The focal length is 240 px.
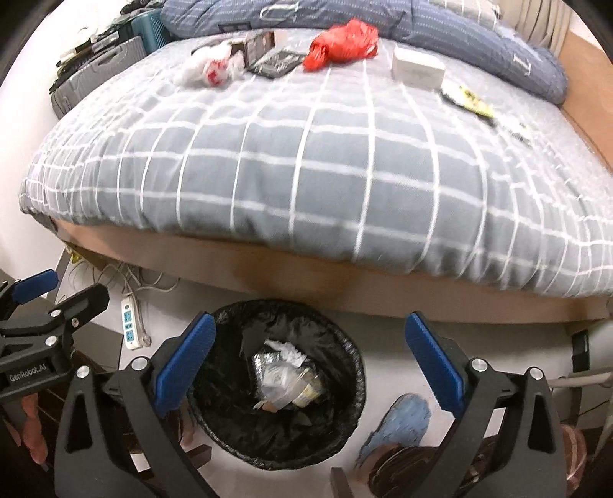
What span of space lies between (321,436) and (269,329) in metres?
0.226

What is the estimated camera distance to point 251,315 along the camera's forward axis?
37.9 centimetres

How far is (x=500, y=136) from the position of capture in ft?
0.659

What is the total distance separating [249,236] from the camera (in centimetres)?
18.2

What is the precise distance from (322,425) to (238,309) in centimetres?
24.8

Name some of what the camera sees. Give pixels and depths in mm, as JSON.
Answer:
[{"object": "black plastic bag", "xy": [345, 429], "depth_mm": 268}]

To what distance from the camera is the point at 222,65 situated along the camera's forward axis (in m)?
0.198

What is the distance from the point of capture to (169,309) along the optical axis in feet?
1.989

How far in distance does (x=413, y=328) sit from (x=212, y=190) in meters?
0.160

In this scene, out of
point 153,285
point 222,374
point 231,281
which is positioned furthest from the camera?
point 153,285

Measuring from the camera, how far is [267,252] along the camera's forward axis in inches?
9.13

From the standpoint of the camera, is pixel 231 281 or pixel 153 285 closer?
pixel 231 281

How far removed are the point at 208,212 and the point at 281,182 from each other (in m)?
0.061

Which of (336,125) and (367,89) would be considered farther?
(367,89)

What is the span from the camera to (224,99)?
7.85 inches

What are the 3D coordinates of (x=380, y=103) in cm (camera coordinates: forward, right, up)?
(18.7, 6.5, 13.9)

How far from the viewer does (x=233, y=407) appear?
0.356m

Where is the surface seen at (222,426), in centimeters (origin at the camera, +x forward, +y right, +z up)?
(28.9, -14.8, -29.2)
